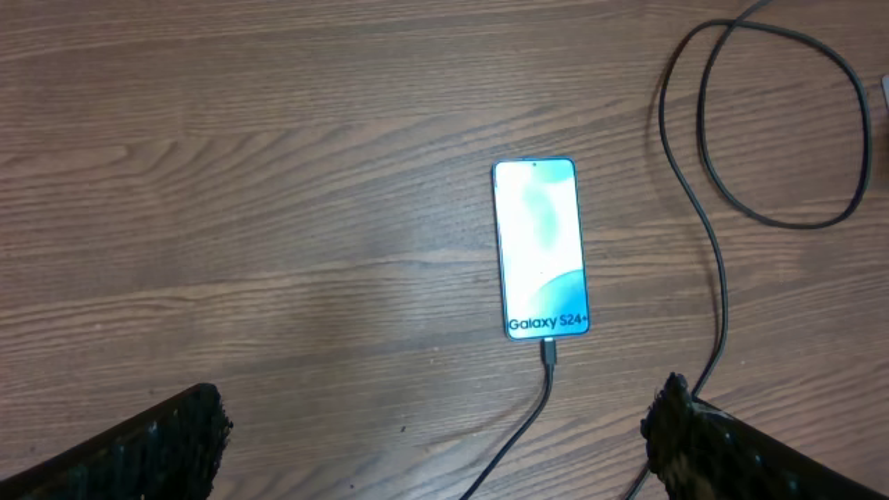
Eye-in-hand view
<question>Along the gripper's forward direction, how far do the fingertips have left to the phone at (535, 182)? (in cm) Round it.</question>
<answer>About 32 cm</answer>
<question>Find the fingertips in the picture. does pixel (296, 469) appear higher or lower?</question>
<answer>Lower</answer>
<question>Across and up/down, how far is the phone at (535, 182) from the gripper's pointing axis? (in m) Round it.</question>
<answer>Right 0.08 m / down 0.05 m</answer>
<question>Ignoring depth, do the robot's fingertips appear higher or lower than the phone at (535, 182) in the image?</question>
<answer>Lower</answer>
